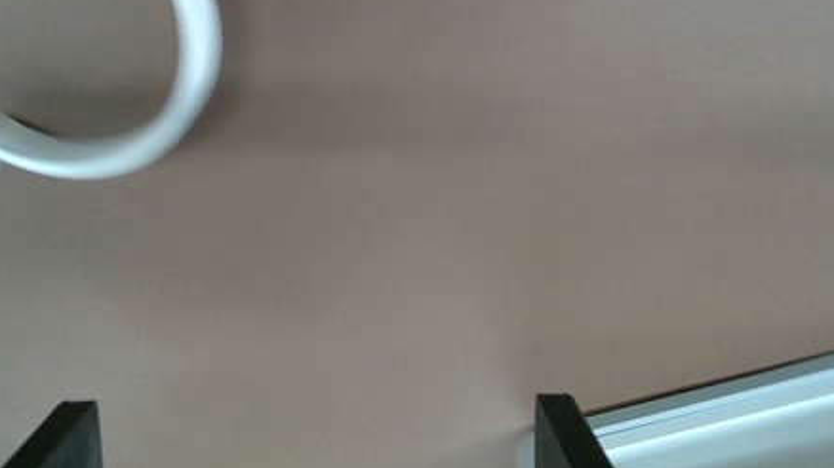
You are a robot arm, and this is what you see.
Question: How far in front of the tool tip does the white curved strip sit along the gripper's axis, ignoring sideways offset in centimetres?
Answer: 23 centimetres

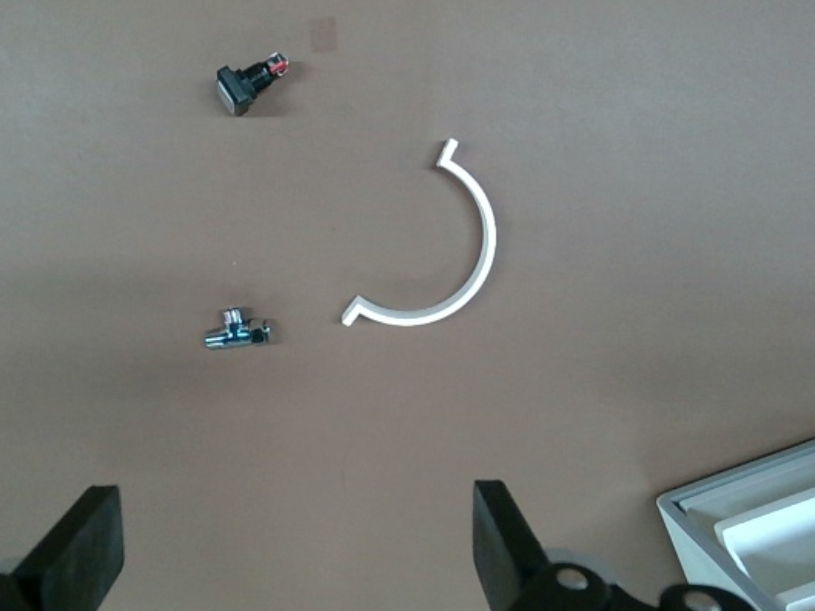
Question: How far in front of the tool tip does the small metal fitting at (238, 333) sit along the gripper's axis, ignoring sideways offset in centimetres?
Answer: 40 centimetres

